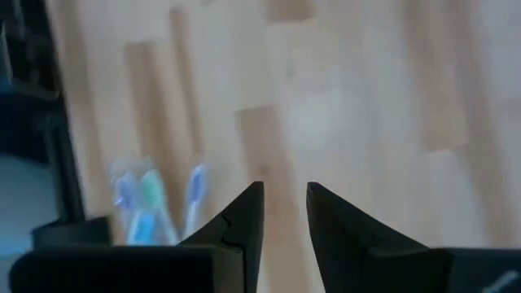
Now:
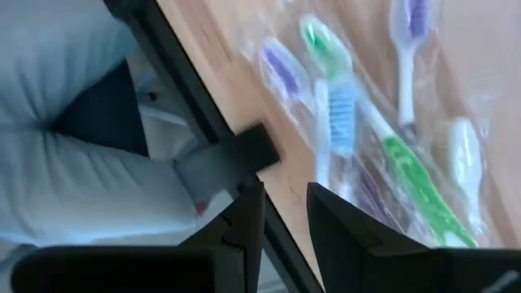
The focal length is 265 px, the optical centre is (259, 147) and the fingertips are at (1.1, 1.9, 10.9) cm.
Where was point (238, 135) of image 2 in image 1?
[88, 221]
